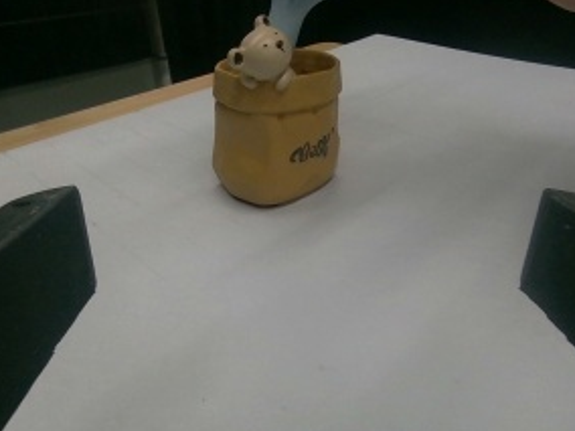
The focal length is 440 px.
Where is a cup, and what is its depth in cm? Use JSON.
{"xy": [278, 130], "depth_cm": 24.7}
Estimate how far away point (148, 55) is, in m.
1.757
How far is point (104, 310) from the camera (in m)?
0.206
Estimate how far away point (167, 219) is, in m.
0.267
